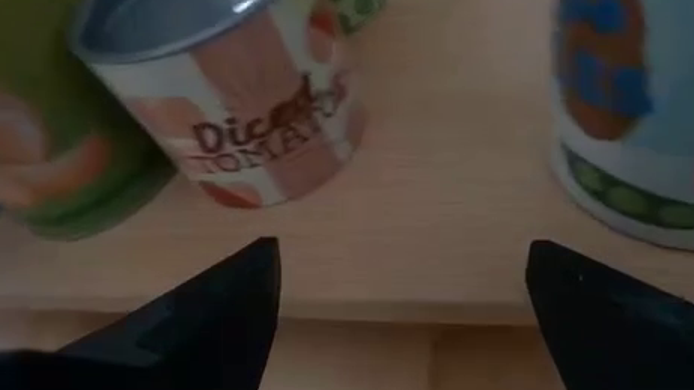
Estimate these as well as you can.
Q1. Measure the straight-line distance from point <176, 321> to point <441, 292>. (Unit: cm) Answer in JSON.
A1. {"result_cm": 6.8}

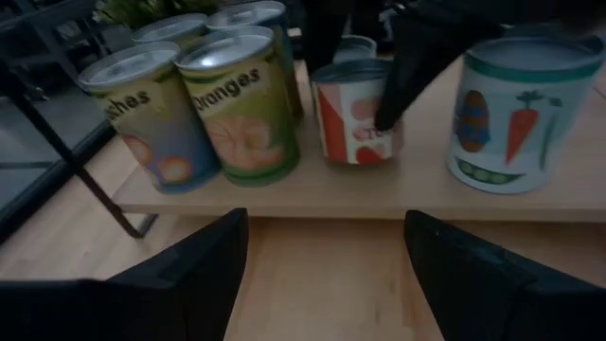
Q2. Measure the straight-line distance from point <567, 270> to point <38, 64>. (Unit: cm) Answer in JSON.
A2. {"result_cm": 424.3}

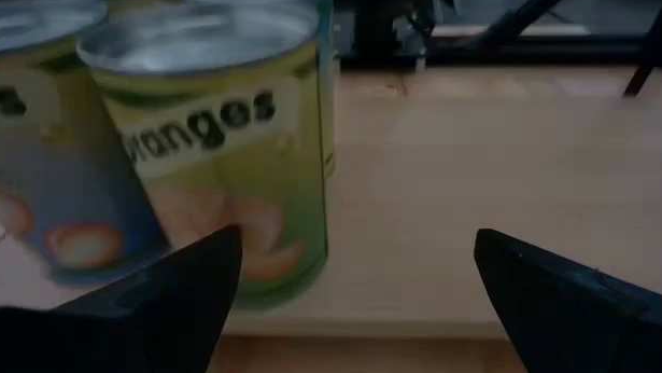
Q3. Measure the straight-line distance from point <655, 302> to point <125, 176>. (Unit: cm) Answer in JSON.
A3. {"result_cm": 15.9}

